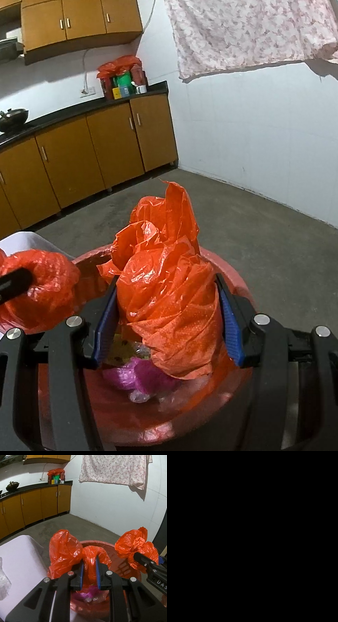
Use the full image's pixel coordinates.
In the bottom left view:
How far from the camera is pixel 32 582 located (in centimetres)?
15.4

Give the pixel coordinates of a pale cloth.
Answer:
(19, 558)

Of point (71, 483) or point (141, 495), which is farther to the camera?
point (71, 483)

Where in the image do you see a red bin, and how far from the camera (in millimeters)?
(123, 568), 268 millimeters

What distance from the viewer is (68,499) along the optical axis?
171.1cm

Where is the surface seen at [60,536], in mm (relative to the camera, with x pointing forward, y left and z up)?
(90, 27, 3)

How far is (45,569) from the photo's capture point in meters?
0.210

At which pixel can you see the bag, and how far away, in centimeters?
[90,554], 11.1 centimeters

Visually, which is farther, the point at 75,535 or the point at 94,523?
the point at 94,523

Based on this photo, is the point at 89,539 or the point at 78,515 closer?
the point at 89,539

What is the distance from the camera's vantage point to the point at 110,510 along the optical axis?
47.67 inches

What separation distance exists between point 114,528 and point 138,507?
555mm

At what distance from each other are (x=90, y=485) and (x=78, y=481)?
36.8 centimetres

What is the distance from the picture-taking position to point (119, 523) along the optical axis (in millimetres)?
1198

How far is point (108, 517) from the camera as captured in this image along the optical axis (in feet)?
4.272

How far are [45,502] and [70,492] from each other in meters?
0.644

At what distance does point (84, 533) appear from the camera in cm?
128.3

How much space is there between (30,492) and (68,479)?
1001mm

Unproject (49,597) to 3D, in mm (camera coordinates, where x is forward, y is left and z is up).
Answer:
(48, 31, -49)

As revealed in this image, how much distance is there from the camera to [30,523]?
4.544 feet
